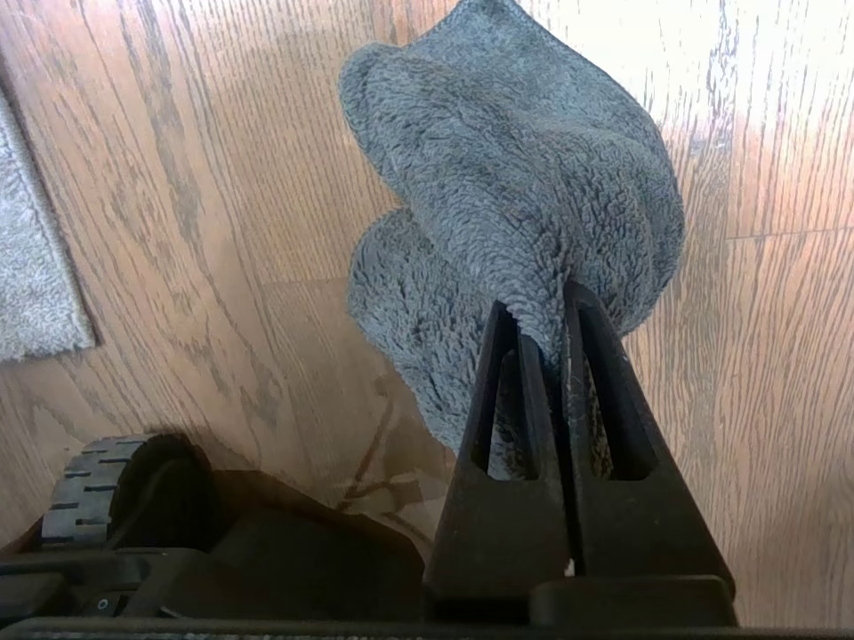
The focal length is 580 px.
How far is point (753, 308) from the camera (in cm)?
48.8
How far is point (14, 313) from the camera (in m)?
0.456
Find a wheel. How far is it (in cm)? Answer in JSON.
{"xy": [131, 490], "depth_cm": 44.7}
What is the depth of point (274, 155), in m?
0.435
